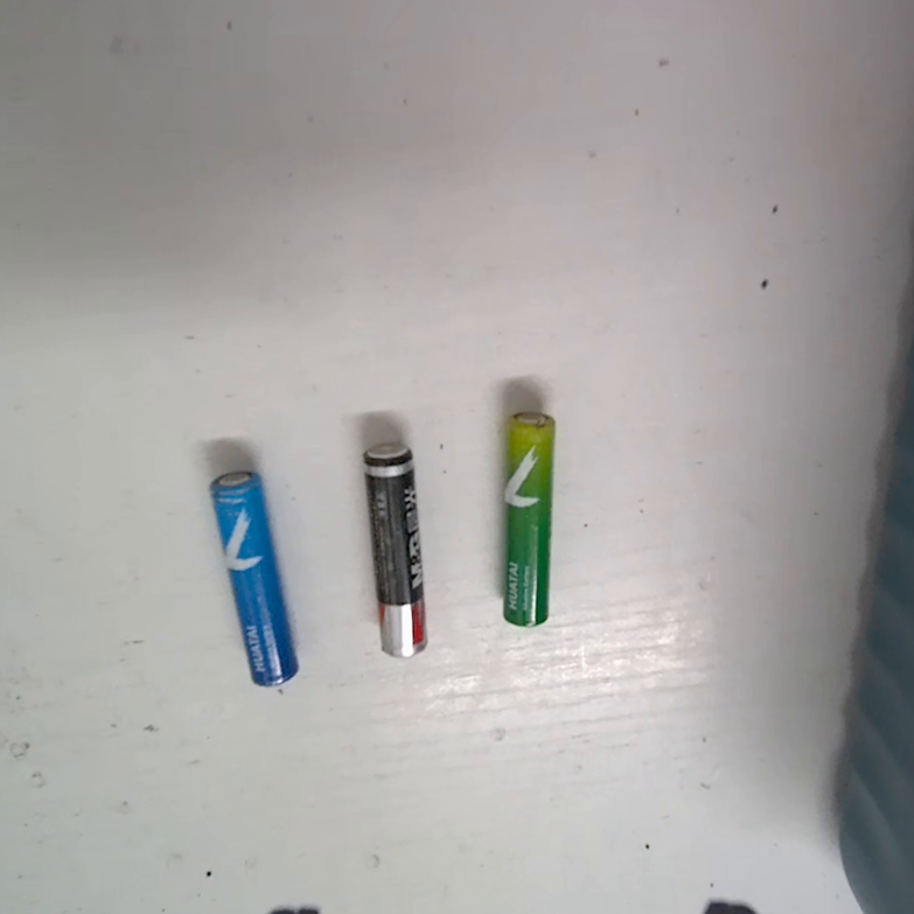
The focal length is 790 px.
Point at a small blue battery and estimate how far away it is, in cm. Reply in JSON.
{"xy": [238, 493], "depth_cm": 15.3}
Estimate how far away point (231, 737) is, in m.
0.181
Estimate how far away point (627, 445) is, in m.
0.168
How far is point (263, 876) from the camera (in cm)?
19.5
